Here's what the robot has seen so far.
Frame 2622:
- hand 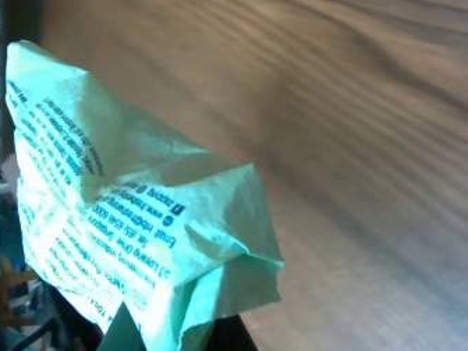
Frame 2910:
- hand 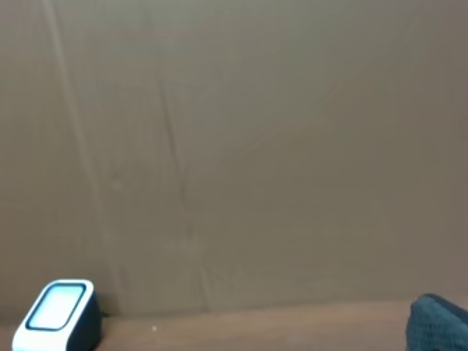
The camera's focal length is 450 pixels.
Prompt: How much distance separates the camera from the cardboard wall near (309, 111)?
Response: 61.3 cm or so.

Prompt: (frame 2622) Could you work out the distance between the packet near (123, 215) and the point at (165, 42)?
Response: That's roughly 20.8 cm.

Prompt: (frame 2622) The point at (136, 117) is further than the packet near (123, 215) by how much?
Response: The point at (136, 117) is farther by 2.2 cm.

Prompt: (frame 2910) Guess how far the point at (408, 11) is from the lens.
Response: 56.1 cm, roughly.

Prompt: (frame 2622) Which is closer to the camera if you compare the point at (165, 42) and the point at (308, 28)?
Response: It looks like the point at (308, 28) is nearer.

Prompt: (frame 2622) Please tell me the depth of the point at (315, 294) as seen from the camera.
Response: Estimated at 20.9 cm.

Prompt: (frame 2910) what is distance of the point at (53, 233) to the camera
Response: It's 71.5 cm away.

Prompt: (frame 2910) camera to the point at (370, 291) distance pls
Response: Roughly 68.2 cm.

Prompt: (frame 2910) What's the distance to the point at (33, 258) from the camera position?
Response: Its depth is about 73.6 cm.

